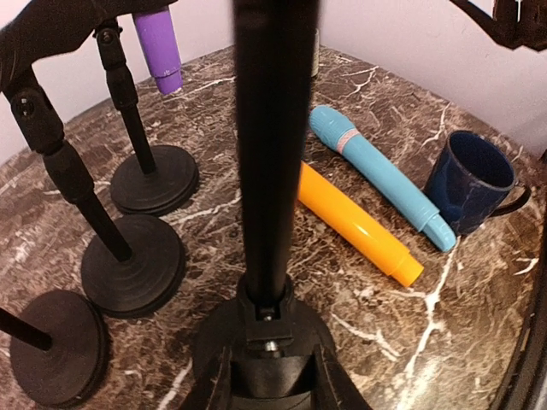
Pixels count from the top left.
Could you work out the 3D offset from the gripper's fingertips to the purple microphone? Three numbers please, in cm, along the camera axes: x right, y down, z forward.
(-9.3, -20.1, 10.3)
